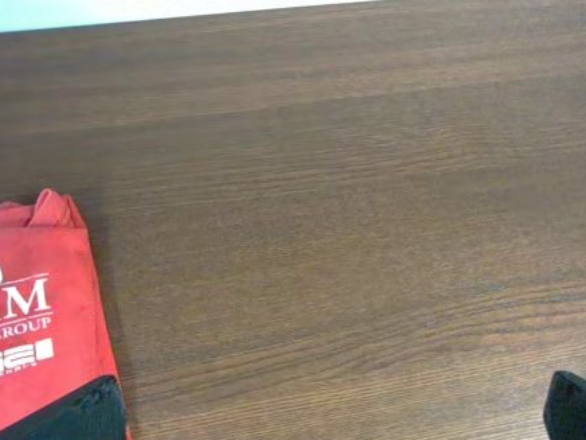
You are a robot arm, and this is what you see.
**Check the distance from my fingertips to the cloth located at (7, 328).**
Roughly 324mm.

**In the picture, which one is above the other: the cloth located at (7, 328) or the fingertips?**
The cloth located at (7, 328).

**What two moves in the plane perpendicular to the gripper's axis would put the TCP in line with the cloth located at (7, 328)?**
239mm left, 121mm down.

